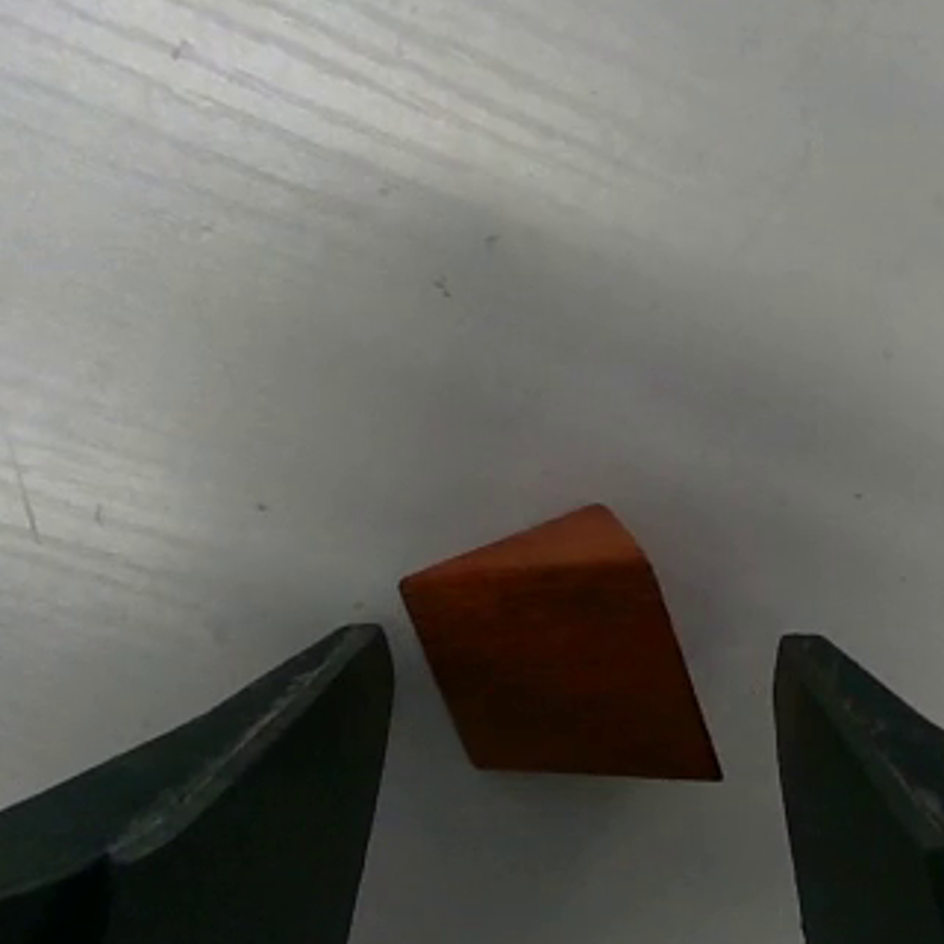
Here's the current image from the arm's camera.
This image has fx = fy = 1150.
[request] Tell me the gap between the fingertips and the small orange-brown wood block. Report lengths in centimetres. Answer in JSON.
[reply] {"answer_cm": 0.5}
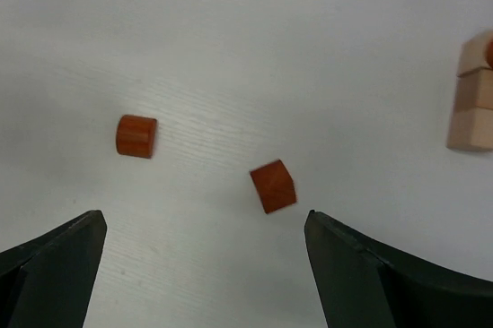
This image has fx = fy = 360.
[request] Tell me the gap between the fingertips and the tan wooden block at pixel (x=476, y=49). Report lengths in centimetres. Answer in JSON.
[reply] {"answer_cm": 27.9}
